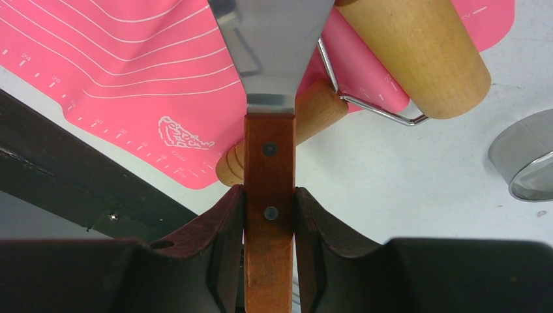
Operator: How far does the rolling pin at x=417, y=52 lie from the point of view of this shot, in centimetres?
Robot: roughly 13.5 centimetres
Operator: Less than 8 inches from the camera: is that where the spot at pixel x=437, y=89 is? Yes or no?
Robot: yes
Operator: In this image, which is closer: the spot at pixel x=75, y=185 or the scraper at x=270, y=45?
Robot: the scraper at x=270, y=45
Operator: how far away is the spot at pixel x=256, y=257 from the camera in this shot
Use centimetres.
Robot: roughly 13.3 centimetres
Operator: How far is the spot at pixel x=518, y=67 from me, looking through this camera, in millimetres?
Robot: roughly 182 millimetres
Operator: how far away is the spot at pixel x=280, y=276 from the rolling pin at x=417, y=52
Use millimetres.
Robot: roughly 126 millimetres
